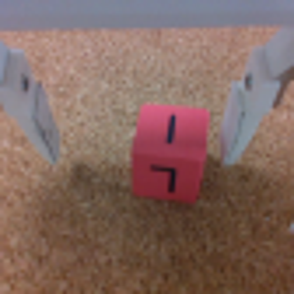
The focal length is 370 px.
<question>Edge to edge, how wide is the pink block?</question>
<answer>1.2 inches</answer>
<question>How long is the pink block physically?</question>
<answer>1.9 inches</answer>
